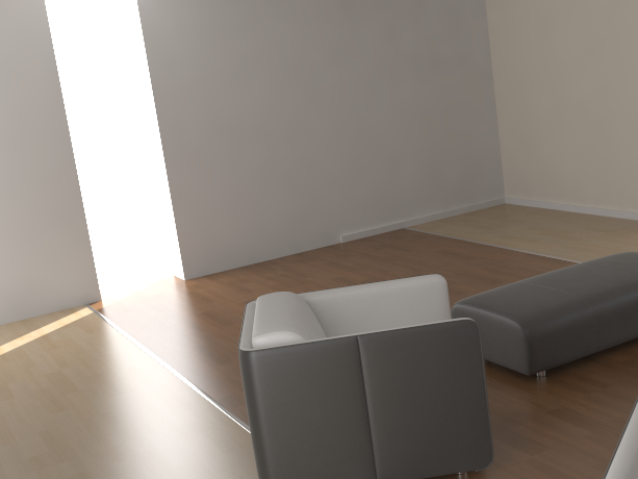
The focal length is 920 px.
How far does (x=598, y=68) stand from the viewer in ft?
25.2

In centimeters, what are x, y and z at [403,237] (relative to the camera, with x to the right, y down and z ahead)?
(76, -1, 825)

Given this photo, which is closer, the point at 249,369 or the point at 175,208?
the point at 249,369

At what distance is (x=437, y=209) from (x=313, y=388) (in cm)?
558

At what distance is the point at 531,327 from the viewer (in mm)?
4380

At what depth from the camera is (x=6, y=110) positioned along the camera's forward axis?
7.02 meters

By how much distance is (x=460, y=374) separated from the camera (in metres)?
3.48

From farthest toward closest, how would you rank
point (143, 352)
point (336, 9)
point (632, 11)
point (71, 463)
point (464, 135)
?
point (464, 135)
point (336, 9)
point (632, 11)
point (143, 352)
point (71, 463)

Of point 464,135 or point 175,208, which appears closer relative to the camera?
point 175,208

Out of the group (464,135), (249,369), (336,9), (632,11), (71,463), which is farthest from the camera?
(464,135)

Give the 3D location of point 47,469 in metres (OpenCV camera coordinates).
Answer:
(-1.25, 1.06, 4.32)

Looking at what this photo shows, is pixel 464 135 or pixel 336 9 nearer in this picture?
pixel 336 9

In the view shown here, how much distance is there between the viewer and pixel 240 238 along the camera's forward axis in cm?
798

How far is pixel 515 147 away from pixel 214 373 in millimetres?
4671

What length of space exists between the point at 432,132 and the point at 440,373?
551 centimetres

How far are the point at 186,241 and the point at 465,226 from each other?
8.24ft

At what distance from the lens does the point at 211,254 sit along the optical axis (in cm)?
788

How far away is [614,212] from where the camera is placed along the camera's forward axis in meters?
7.84

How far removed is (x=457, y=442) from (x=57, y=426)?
7.56 feet

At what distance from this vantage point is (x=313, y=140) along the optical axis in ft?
26.9

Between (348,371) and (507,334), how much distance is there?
4.31 feet

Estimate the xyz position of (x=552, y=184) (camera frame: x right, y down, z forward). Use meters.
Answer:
(2.18, -0.51, 8.53)

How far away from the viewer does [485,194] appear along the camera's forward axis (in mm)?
9098
